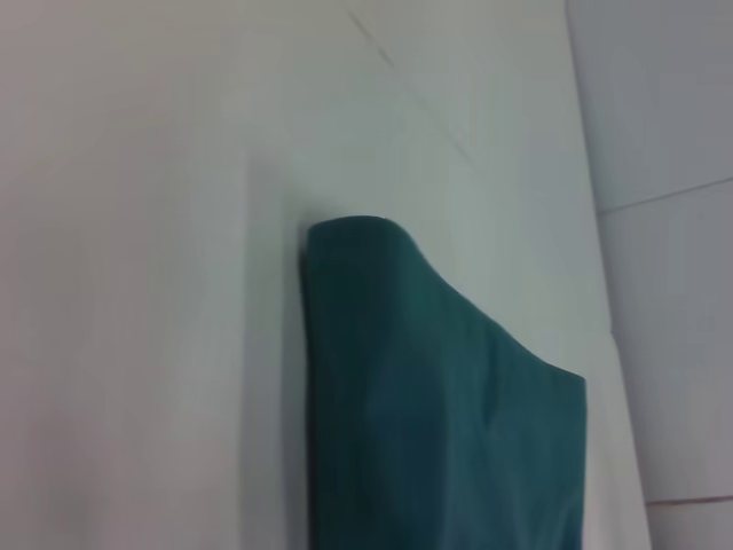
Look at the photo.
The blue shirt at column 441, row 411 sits 0.262 m from the camera.
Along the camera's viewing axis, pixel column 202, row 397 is 0.223 m out.
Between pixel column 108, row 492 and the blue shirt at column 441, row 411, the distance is 0.124 m.
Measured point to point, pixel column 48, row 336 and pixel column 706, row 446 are 0.795 m apart.
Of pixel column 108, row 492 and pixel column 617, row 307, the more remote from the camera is pixel column 617, row 307.
